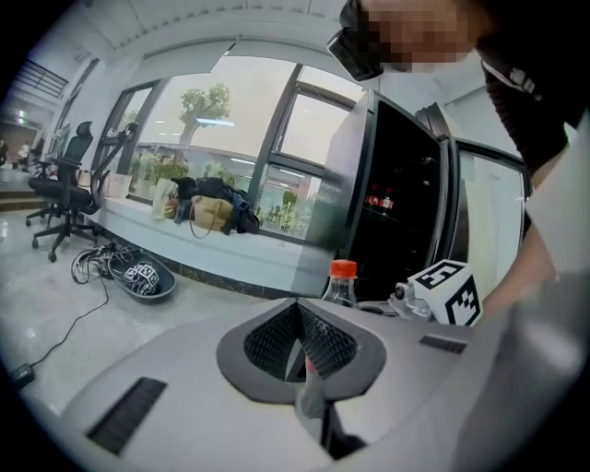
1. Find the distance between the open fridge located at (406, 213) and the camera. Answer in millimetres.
481 millimetres, roughly.
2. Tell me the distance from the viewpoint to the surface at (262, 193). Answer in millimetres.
Its depth is about 1137 millimetres.
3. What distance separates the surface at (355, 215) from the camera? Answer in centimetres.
Its depth is about 31.4 centimetres.
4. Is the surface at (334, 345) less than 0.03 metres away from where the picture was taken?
No.
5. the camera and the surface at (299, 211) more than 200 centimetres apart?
No.
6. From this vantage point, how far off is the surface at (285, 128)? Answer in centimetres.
107.5 centimetres from the camera.
